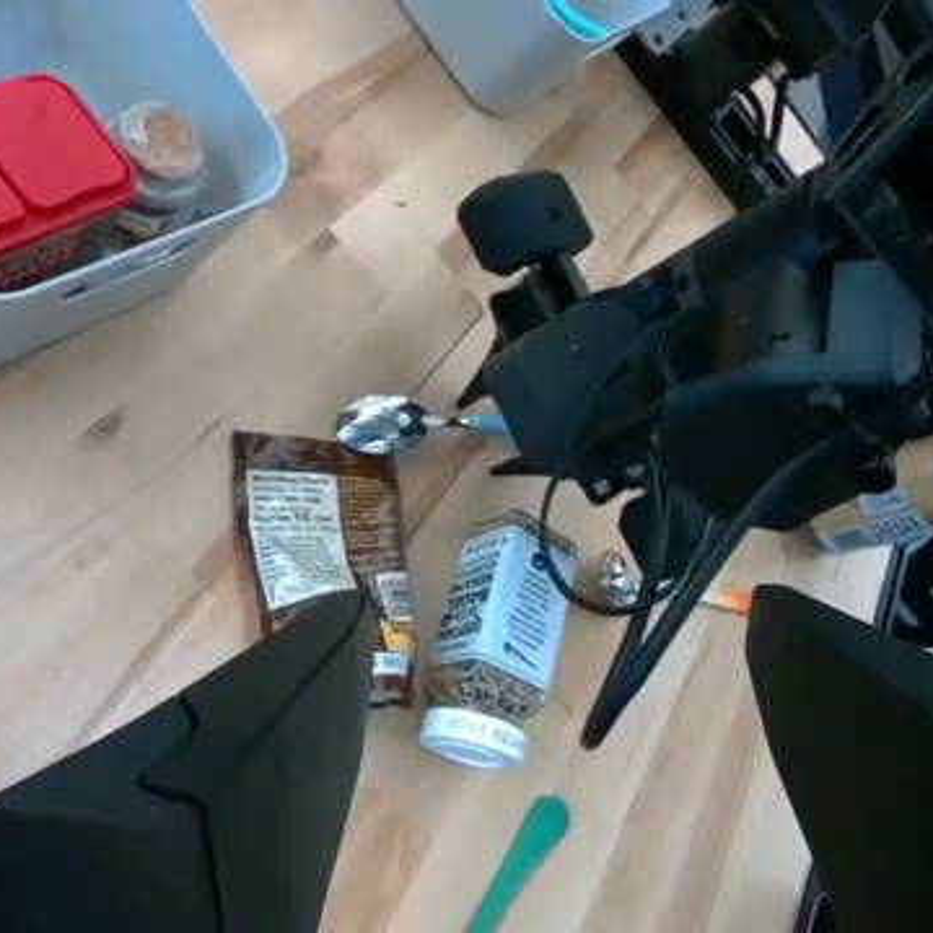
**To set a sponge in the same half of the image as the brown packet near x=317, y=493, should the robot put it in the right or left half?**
left

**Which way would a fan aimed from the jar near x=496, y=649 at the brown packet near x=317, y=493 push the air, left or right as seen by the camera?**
left

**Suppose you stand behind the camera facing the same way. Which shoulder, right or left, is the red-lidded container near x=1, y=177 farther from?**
right

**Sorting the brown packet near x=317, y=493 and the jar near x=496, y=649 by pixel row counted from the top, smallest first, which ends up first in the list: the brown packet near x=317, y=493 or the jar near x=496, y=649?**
the brown packet

